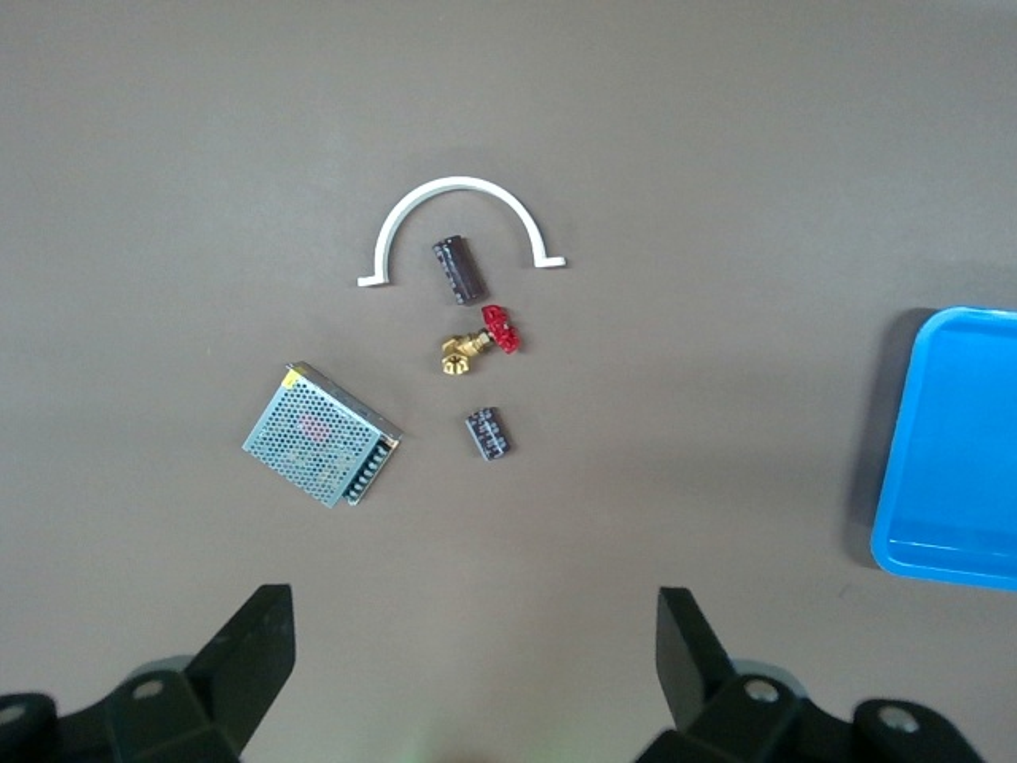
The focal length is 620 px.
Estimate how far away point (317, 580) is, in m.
0.675
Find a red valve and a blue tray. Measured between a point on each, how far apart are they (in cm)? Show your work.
Red valve: at (496, 318), depth ≈ 57.6 cm
Blue tray: at (947, 501), depth ≈ 61.0 cm
Difference across the image ≈ 48.4 cm
Depth difference = 61.0 - 57.6 = 3.4 cm
Straight-line distance = sqrt(difference across the image^2 + depth difference^2) = sqrt(48.4^2 + 3.4^2) = 48.5 cm
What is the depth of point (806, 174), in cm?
57.4
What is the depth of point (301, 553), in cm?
67.2
